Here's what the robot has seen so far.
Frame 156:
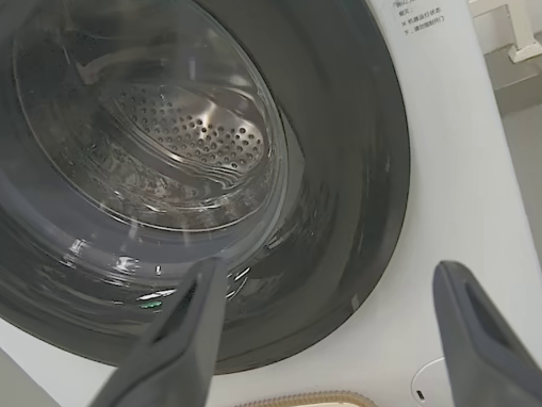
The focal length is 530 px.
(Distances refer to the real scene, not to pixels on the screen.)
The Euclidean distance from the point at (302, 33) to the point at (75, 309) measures 35.2cm.
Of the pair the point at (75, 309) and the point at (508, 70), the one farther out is the point at (508, 70).
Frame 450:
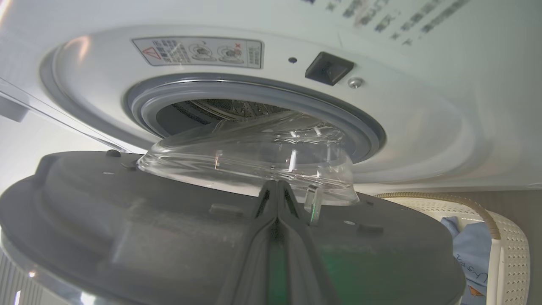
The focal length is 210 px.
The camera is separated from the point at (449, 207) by 42.1cm.
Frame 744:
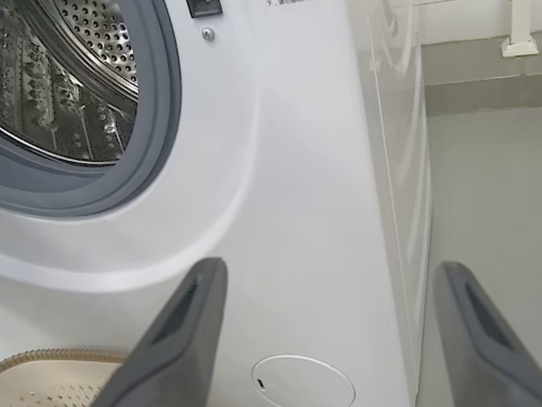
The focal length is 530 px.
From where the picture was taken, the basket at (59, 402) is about 60.9cm away.
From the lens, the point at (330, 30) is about 29.6cm away.
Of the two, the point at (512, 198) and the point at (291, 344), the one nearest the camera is the point at (291, 344).
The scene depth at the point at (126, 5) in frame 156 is 41.3cm.
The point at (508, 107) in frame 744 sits 99.4cm from the camera.
